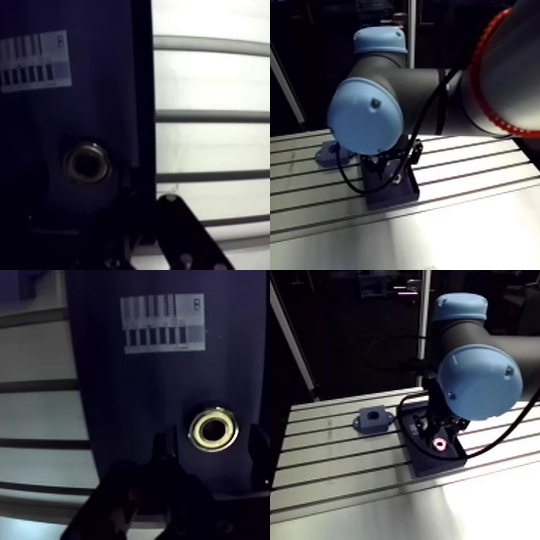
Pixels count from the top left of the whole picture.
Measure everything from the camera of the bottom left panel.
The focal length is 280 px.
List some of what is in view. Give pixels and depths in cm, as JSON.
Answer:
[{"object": "bearing", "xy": [213, 428], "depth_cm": 18.1}, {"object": "dark plate", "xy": [129, 399], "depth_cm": 18.4}, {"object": "worktop", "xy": [6, 356], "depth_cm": 18.6}, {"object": "white label", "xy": [163, 323], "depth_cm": 16.1}]

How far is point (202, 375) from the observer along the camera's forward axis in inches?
6.80

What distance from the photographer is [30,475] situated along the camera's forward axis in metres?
0.23

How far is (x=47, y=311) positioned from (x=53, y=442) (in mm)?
103

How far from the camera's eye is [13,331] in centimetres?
17.8

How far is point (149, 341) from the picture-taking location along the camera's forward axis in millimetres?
167

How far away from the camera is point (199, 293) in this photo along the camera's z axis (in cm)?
15.2

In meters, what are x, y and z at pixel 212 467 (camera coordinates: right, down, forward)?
(0.058, 0.047, 0.199)

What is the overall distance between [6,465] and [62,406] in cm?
9.0

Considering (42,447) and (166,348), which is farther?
(42,447)

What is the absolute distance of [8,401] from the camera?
0.20 metres

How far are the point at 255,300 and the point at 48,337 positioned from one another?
0.449ft

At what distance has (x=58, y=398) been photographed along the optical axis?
0.647ft

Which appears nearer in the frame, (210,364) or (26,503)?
(210,364)

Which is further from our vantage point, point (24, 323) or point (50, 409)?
point (50, 409)

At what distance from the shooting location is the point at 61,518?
0.791ft

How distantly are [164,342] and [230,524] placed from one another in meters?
0.12

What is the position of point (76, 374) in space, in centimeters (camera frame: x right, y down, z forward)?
(-4.0, -2.0, 18.3)
